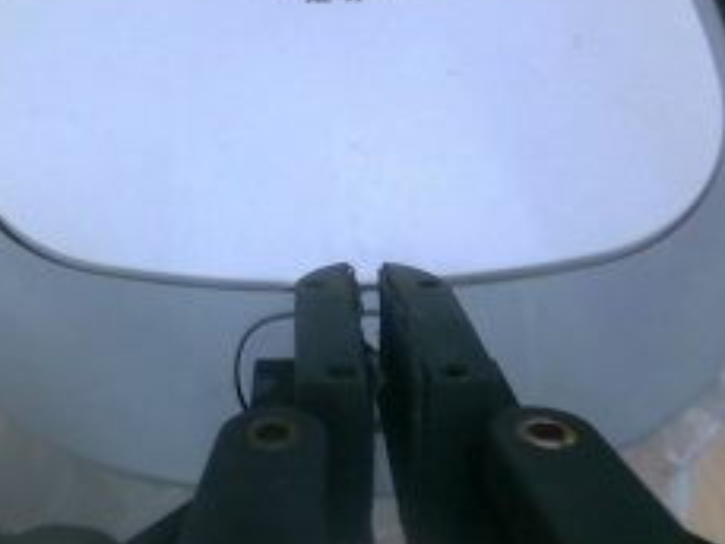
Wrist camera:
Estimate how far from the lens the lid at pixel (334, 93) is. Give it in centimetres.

14.2 cm

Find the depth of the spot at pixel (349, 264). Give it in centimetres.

11.3 cm

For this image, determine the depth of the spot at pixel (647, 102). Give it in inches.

5.7 in

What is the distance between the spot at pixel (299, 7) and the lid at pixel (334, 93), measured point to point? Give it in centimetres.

3.1 cm

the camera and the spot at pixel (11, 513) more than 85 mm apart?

yes

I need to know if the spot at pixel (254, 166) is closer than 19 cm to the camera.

yes

